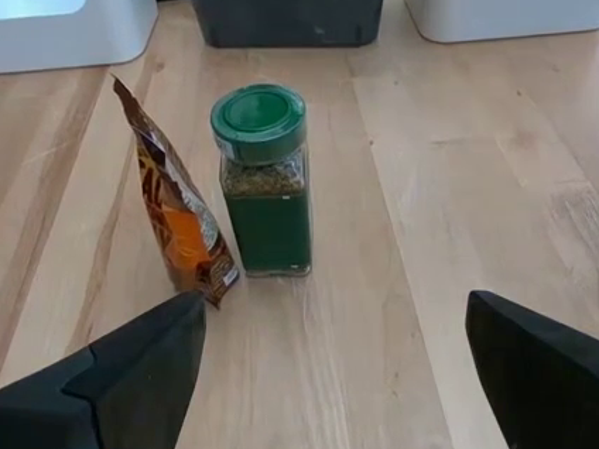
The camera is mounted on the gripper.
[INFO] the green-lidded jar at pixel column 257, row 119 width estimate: 0.04 meters
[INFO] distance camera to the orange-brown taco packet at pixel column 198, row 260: 0.24 meters
